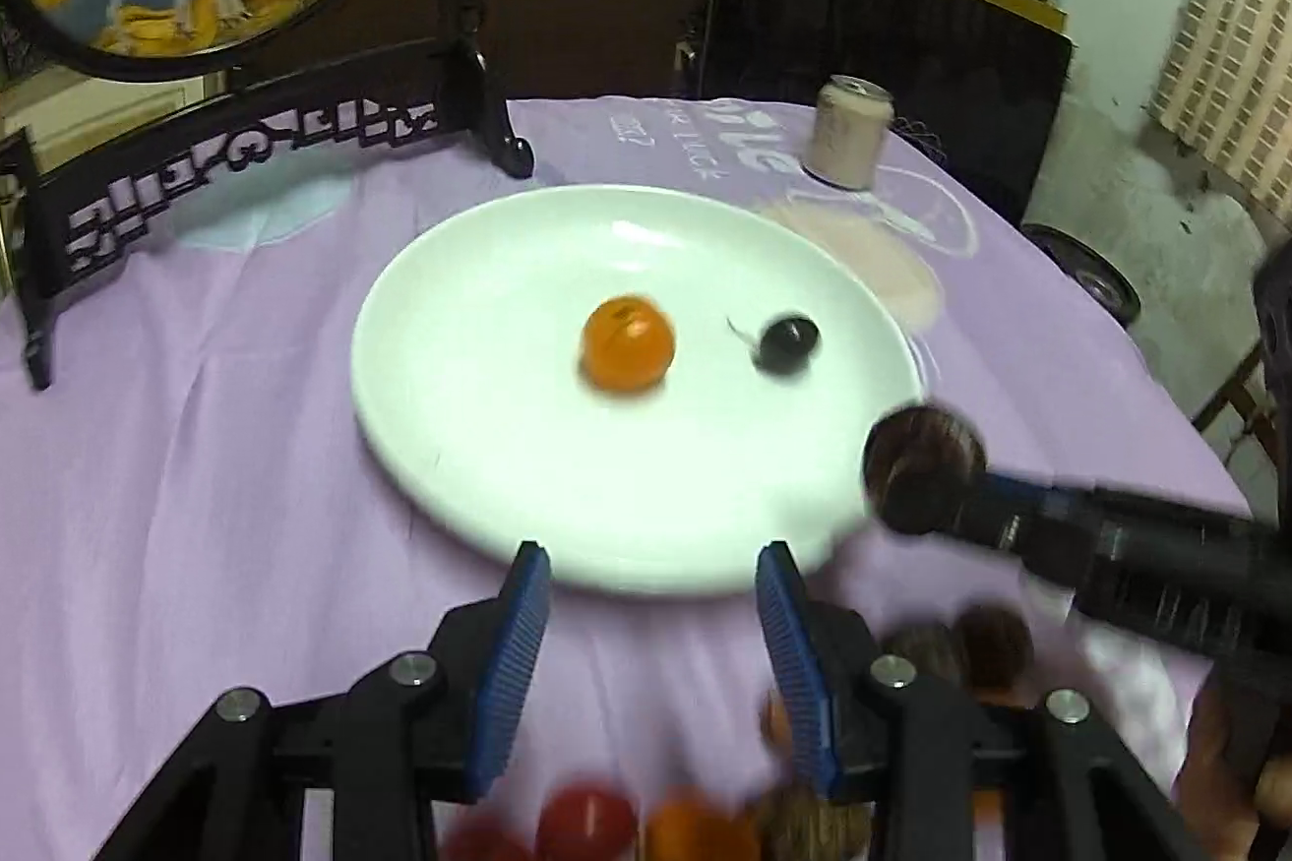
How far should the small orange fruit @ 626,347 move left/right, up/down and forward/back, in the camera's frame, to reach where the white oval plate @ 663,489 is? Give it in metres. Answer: 0.015 m to the right, then 0.057 m down, then 0.016 m back
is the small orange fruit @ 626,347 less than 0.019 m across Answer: no
